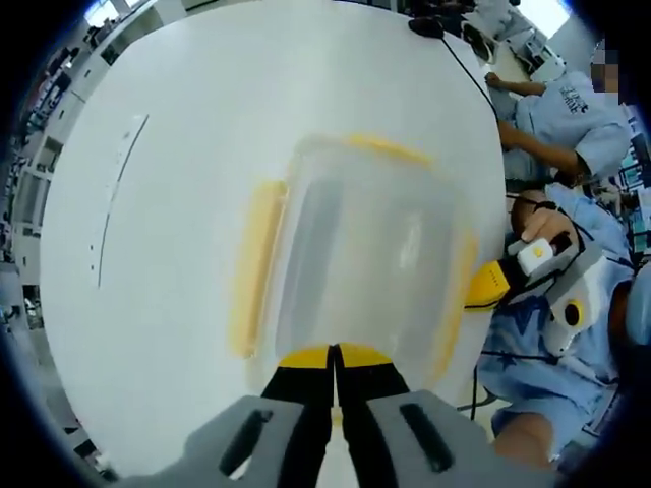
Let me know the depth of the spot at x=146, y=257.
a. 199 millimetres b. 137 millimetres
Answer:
a. 199 millimetres
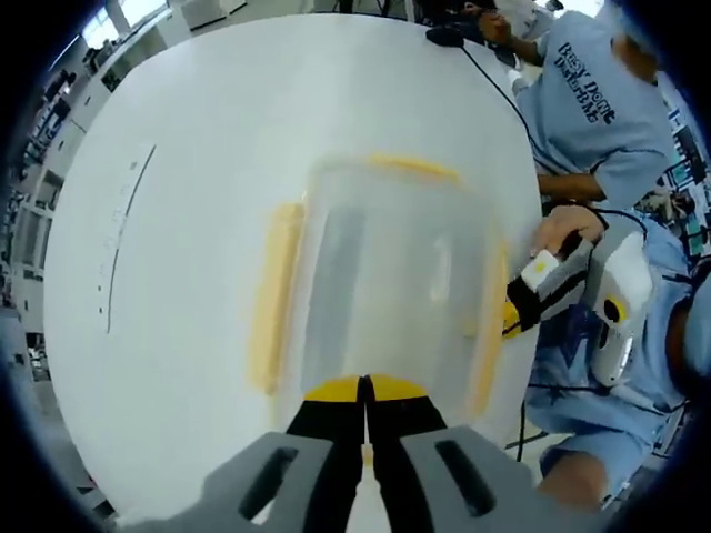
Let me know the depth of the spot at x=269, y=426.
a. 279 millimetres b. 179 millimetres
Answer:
b. 179 millimetres
